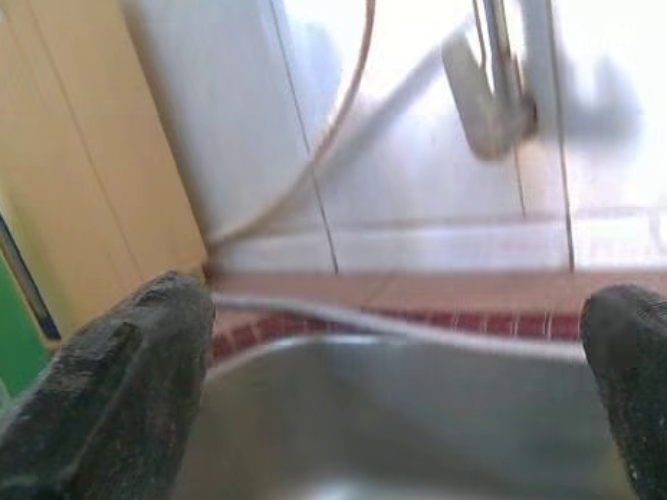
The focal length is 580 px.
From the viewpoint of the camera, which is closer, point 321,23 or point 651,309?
point 651,309

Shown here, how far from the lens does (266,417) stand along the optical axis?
0.409 meters

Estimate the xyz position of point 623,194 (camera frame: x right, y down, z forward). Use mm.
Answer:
(180, -34, 352)

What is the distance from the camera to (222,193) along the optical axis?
506mm

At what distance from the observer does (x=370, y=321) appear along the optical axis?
38.1 cm

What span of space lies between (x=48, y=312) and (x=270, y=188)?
0.189 meters

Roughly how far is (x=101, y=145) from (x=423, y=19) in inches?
9.41

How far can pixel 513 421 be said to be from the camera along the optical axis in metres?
0.345

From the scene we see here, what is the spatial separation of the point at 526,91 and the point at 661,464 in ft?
1.017

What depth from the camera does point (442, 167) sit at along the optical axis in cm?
40.3

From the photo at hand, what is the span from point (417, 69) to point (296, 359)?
0.213 m

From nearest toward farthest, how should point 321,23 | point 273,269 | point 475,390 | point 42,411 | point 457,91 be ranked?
point 42,411
point 457,91
point 475,390
point 321,23
point 273,269

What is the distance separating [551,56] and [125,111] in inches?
11.94

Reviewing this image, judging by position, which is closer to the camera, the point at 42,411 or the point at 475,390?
the point at 42,411

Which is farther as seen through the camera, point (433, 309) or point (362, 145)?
point (362, 145)

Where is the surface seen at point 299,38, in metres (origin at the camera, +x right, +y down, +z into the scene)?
(-0.024, -0.151, 0.420)

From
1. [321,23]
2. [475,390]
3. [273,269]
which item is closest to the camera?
[475,390]

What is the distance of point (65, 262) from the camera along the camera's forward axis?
0.384 metres

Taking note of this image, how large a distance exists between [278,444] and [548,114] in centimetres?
28.9

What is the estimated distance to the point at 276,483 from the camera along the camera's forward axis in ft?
1.374

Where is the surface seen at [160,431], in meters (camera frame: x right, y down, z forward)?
(-0.022, 0.024, 0.075)

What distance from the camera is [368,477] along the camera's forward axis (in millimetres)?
415

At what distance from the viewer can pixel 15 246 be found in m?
0.362
